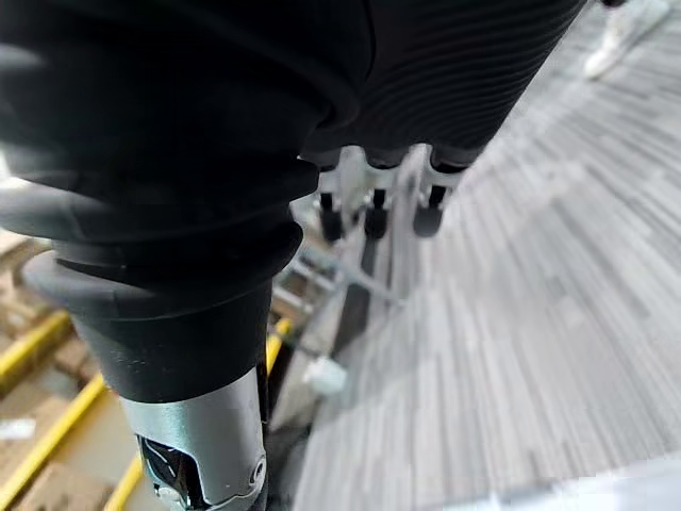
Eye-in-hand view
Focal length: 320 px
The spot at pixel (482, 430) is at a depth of 744 millimeters.
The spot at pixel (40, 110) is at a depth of 38 millimeters.
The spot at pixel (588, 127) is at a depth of 931 millimeters.
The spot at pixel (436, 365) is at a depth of 981 millimeters.
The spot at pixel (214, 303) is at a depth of 60 millimeters.
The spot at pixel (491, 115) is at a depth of 79 millimeters.
